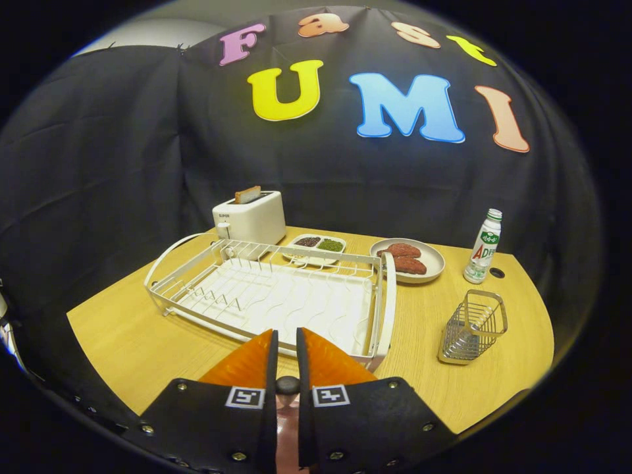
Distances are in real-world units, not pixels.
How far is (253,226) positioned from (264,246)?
66 millimetres

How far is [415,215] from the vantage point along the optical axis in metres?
0.649

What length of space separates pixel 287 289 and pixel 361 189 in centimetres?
44.9

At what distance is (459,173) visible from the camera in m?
0.540

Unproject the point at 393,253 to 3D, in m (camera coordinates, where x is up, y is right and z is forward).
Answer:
(-0.048, 0.204, 0.539)

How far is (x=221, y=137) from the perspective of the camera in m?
0.739

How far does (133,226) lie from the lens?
2.099 ft

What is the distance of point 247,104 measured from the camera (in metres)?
0.655

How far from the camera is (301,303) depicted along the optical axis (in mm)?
376

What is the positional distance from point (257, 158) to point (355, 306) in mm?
674

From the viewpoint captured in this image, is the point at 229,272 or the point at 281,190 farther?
the point at 281,190

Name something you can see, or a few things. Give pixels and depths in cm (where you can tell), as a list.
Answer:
- wire basket (473, 327)
- wooden worktop (138, 342): 24.0 cm
- white dish rack (270, 296): 39.5 cm

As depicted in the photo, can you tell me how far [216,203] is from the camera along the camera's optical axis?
33.97 inches

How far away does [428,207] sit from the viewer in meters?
0.623

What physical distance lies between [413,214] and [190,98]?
1117 mm

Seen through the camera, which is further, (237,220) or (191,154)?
(191,154)

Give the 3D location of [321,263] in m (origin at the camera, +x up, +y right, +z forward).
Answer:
(-0.070, 0.014, 0.505)

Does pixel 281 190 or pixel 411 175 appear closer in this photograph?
pixel 411 175
